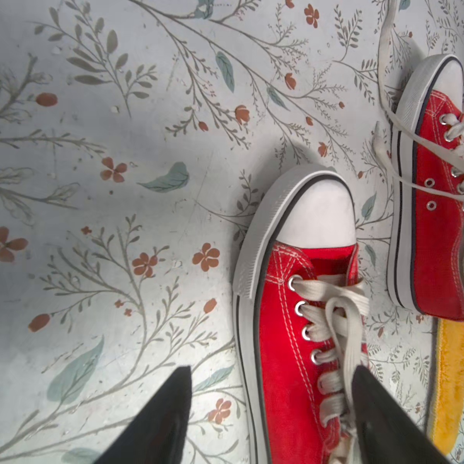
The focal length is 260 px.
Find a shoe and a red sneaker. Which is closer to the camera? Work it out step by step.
Shoe: pixel (299, 297), depth ≈ 15.6 cm
Red sneaker: pixel (440, 200), depth ≈ 23.7 cm
Depths: 15.6 < 23.7
Closer: shoe
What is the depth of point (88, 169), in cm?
13.0
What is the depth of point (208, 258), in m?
0.166
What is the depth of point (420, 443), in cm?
6.2
